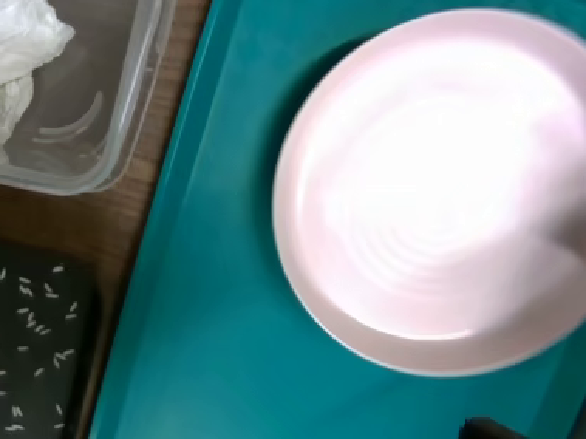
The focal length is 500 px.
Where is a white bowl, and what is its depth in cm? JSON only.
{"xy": [463, 156], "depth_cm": 29.5}
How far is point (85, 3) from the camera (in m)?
0.256
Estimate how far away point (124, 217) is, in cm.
28.4
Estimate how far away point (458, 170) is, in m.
0.296
